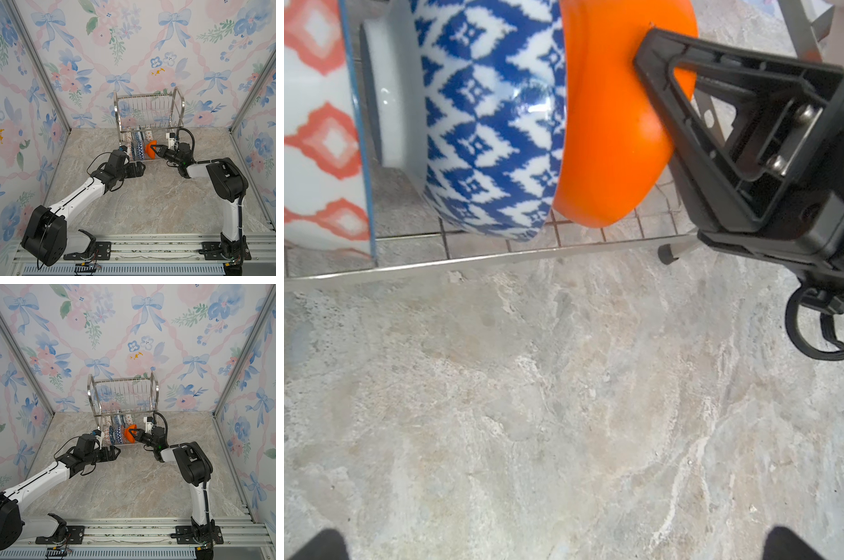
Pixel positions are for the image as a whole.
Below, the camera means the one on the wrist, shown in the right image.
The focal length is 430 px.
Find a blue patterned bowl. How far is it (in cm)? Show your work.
Location: (489, 84)
Edge pixels: (422, 88), (566, 72)
Size in pixels = sqrt((566 - 422)**2 + (88 - 72)**2) = 145 px
Real size ~ 4.7 cm
Depth = focal length * real size / size in pixels = 430 * 4.7 / 145 = 13.9 cm
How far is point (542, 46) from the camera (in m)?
0.135
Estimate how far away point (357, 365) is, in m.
0.221
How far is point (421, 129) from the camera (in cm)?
14.9
